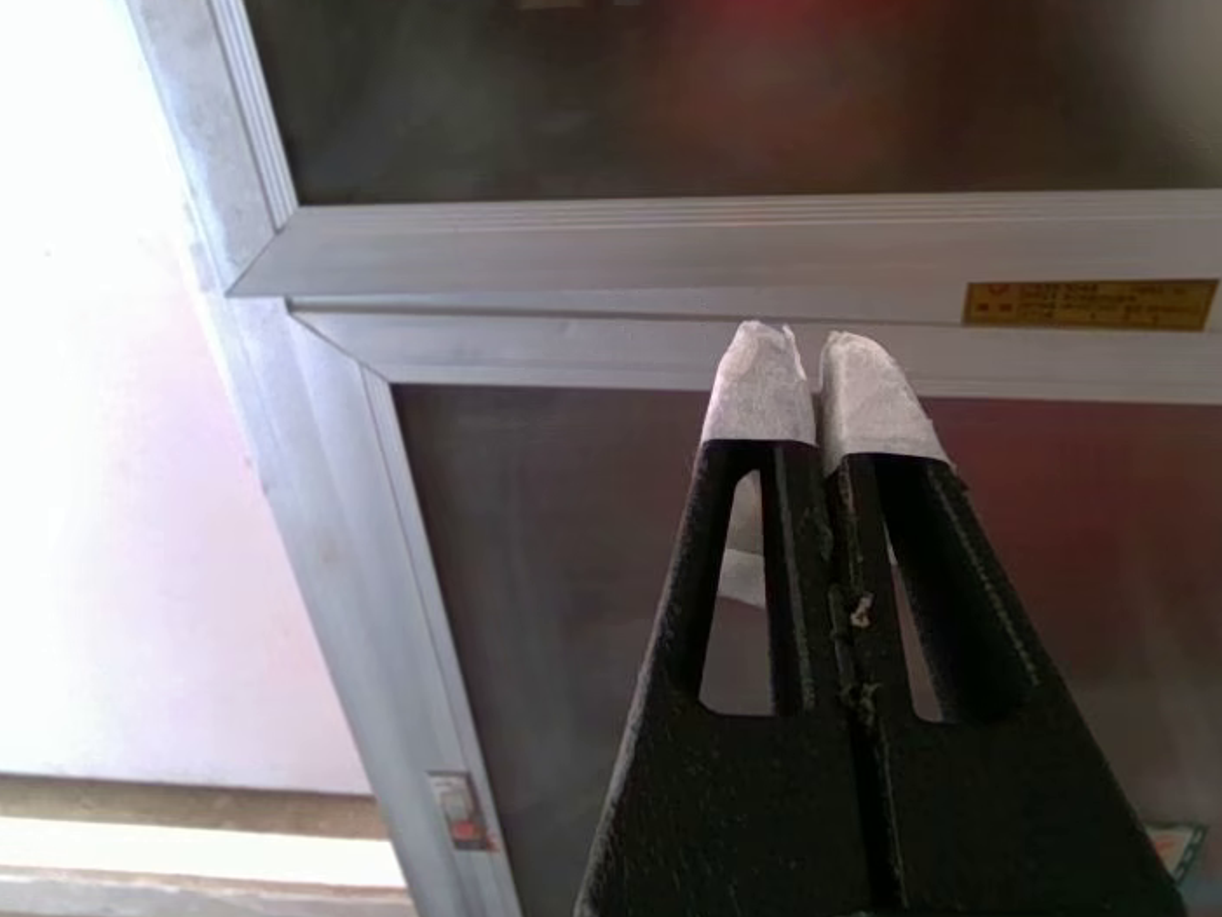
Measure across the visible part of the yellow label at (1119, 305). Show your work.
Actual span ≈ 8.5 cm
Opposite edges: (964, 305), (1210, 305)
Apparent span = 1210 - 964 = 246 px
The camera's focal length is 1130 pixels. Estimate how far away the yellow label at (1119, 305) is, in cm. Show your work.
Distance = focal length × actual span / apparent span = 1130 × 8.5 / 246 = 39.0 cm
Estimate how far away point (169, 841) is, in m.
1.075
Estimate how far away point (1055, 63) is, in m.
0.348
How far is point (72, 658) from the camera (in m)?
0.950
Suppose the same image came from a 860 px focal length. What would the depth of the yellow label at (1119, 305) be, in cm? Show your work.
Distance = focal length × actual span / apparent span = 860 × 8.5 / 246 = 29.7 cm
